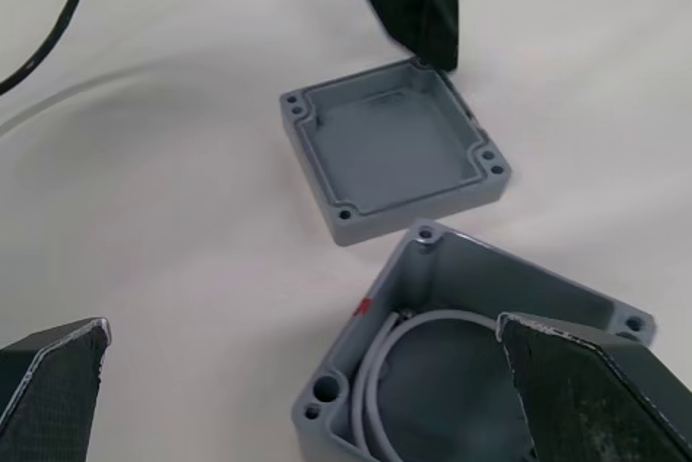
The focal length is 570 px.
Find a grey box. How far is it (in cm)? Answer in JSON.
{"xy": [390, 145], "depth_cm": 24.0}
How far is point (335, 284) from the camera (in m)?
0.21
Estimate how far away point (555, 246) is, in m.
0.21
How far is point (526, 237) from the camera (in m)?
0.21
